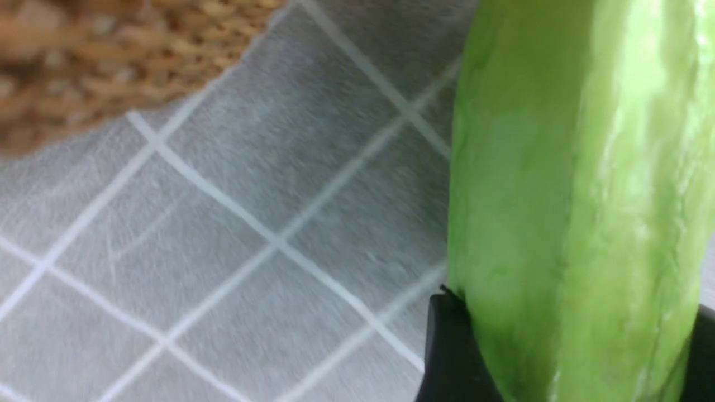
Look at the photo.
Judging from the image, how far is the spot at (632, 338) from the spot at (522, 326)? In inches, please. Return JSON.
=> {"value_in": 0.6}
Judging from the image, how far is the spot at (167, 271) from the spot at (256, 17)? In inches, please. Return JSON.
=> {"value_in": 2.9}
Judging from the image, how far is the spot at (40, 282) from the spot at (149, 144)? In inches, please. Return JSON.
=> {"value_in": 2.1}
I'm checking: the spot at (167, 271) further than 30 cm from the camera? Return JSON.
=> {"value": false}
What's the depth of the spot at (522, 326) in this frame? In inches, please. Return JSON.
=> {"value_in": 3.3}
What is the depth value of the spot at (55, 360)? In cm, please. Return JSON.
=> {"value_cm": 15.2}
